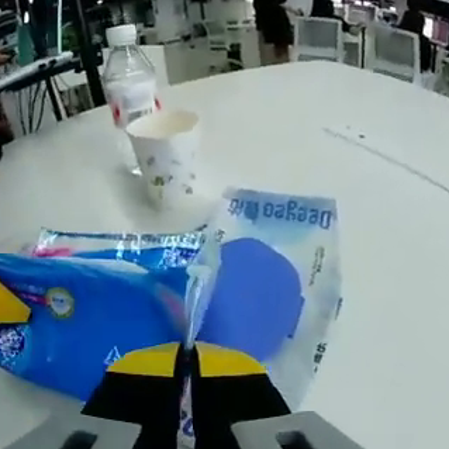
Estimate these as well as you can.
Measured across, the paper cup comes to 5 cm.
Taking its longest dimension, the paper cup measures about 10 cm.
